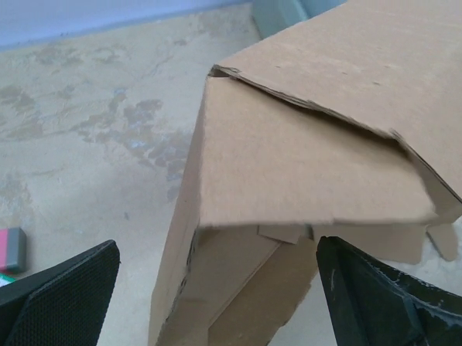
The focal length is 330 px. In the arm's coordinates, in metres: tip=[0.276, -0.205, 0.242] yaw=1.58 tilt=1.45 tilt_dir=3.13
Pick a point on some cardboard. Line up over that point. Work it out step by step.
Cardboard: pixel (380, 119)
Spot straight below the gripper: (223, 242)
Gap right in the picture: about 0.036 m
Gap up in the picture: about 0.009 m
Picture right, in the arm's axes = (cos(yaw), sin(yaw)) = (cos(1.58), sin(1.58)) = (-0.009, 1.000)
Picture up, in the arm's axes = (-sin(yaw), cos(yaw)) = (-1.000, -0.009)
Move = gap right * picture right + gap up * picture up = 0.036 * (-0.009, 1.000) + 0.009 * (-1.000, -0.009) = (-0.009, 0.036) m
Goal = tip + move = (0.276, -0.205) + (-0.009, 0.036) = (0.267, -0.169) m
Length of the move = sqrt((-0.009)^2 + 0.036^2) = 0.037 m
Lined up before moving (within 0.02 m)? 0.037 >= 0.02, so no
